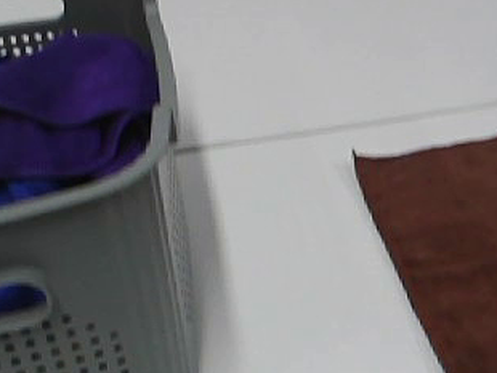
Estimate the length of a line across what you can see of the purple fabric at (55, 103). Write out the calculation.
Real size: about 9.8 cm
Edge pixels: (53, 43), (58, 177)
Size in the image = sqrt((58 - 53)^2 + (177 - 43)^2) = 134 px
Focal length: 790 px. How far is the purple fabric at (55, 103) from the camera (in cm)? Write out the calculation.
Distance from the camera = focal length * real size / size in the image = 790 * 9.8 / 134 = 57.8 cm
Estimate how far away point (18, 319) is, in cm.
37.9
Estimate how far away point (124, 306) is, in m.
0.40
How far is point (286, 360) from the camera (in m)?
0.53
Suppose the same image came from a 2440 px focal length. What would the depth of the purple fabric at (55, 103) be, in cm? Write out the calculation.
Distance from the camera = focal length * real size / size in the image = 2440 * 9.8 / 134 = 178.4 cm
